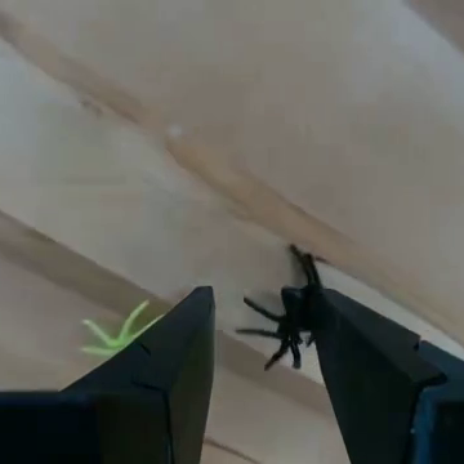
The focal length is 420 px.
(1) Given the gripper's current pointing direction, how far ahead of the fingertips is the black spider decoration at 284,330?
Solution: approx. 0.005 meters
